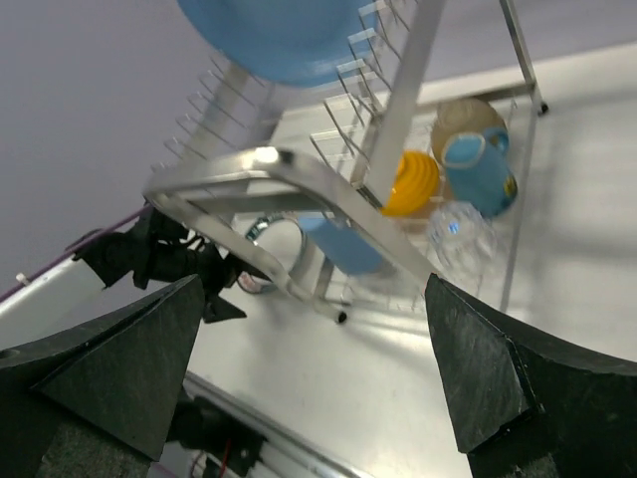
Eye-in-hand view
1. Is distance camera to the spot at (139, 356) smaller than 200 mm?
Yes
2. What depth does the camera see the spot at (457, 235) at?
Roughly 444 mm
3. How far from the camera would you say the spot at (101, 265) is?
Roughly 501 mm
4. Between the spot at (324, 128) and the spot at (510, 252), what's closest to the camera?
The spot at (510, 252)
